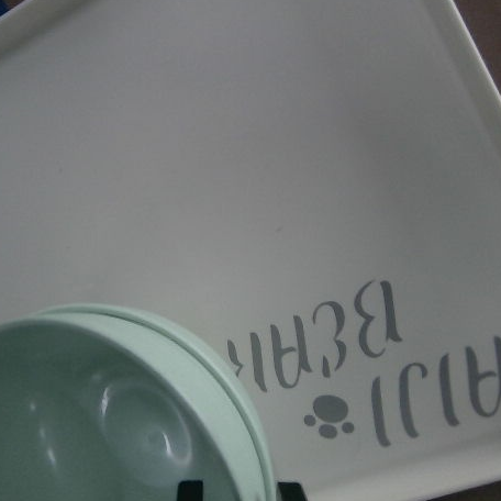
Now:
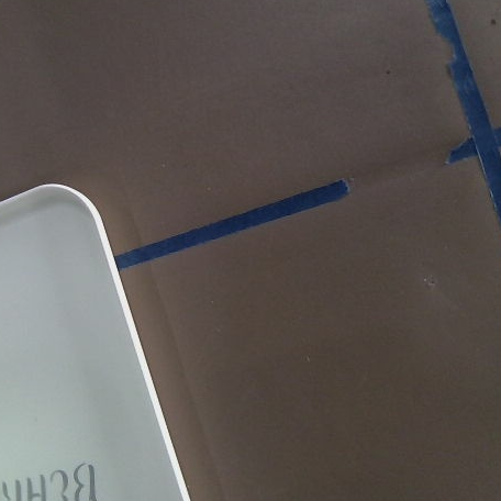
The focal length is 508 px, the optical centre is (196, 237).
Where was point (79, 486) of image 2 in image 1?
[366, 320]
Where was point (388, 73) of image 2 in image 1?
out of view
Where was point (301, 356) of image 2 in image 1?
out of view
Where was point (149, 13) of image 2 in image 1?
out of view
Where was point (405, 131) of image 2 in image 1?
out of view
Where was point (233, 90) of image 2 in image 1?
out of view
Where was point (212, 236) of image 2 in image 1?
out of view
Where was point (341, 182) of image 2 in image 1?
out of view
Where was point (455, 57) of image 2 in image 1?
out of view
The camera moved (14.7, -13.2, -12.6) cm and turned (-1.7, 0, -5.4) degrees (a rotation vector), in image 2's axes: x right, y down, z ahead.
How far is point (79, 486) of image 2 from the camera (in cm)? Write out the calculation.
Match in image 1: (366, 320)
Lens distortion: small
Corrected for the turn = (366, 320) rotated by (1.7, 0, 5.4) degrees = (357, 320)
Parallax in x = 357 - 79 = 278 px
Pixels from centre = 357 - 196 = 161 px
Depth = (focal length · move right - pixels from centre · move ahead) / parallax = (508 · 14.7 - 161 · (-12.6)) / 278 = (7467.6 - (-2028.6)) / 278 = 9496.2 / 278 = 34.2 cm
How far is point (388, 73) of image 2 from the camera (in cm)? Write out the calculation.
Match in image 1: out of view, so can't triangulate
Estimated depth ≈ 27.7 cm
